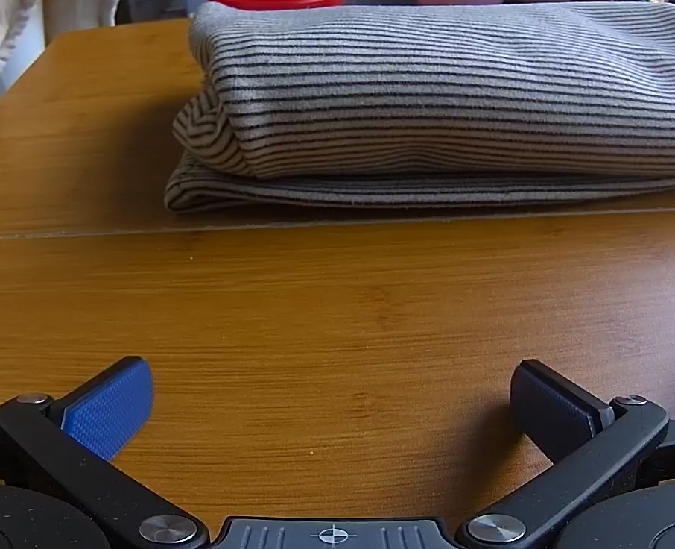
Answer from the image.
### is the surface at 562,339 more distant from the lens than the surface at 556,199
Nope.

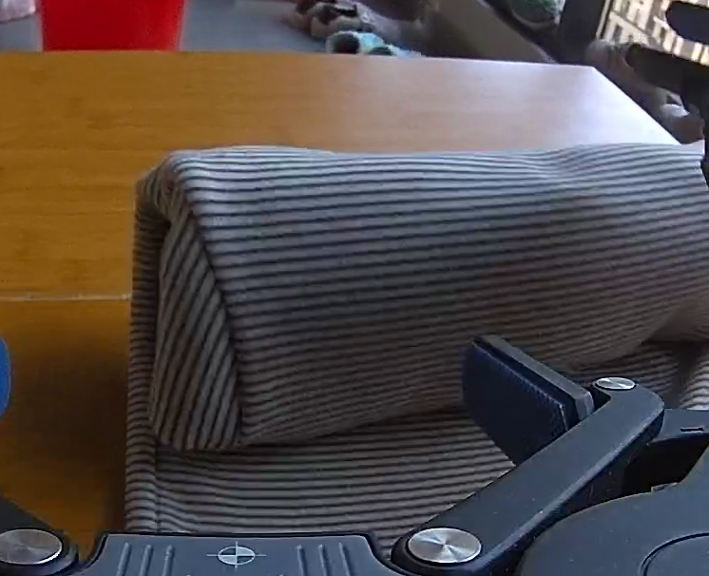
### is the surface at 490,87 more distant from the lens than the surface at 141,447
Yep.

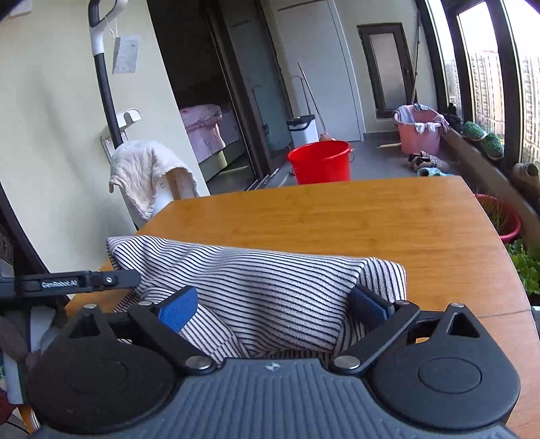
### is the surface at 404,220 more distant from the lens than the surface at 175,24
Nope.

